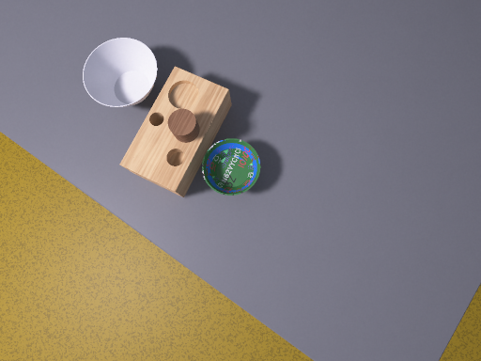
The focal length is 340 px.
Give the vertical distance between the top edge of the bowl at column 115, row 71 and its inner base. 5 centimeters
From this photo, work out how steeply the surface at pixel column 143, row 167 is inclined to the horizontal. 0 degrees
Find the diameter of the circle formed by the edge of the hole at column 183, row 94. 5 centimeters
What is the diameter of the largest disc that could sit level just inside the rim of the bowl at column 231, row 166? 8 centimeters
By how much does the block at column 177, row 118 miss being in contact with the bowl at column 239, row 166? 1 centimeter
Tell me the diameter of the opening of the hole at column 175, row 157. 3 centimeters
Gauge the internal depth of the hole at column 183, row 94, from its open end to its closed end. 1 centimeter
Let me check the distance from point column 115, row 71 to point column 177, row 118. 19 centimeters
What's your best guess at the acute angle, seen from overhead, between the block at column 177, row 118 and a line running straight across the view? 64 degrees
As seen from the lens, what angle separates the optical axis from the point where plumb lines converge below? 12 degrees
